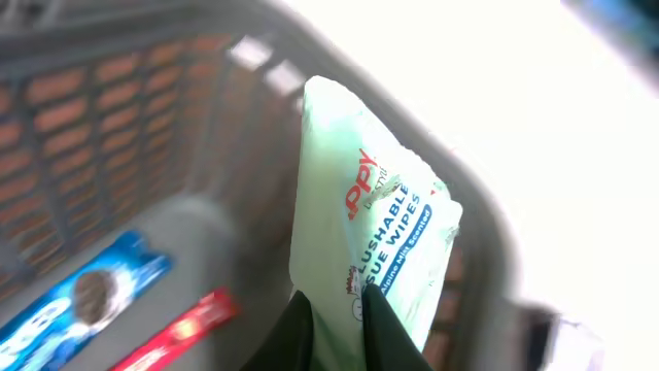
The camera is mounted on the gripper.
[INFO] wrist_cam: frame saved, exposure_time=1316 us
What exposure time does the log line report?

1316 us

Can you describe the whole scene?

A pale green packet of mint-scented flushable wipes is at the tips of a dark gripper, above or inside a dark basket with slotted sides. Lower down in the basket are a blue packet and a red wrapper, both blurry. The area beyond the basket is bright white and out of focus.

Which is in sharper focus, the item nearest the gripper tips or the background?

The item nearest the gripper tips

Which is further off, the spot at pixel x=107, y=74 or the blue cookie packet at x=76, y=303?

The blue cookie packet at x=76, y=303.

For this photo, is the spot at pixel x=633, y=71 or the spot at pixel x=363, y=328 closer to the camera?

The spot at pixel x=363, y=328.

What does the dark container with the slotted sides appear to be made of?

It appears to be made of plastic.

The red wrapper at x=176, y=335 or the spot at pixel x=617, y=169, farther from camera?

The spot at pixel x=617, y=169.

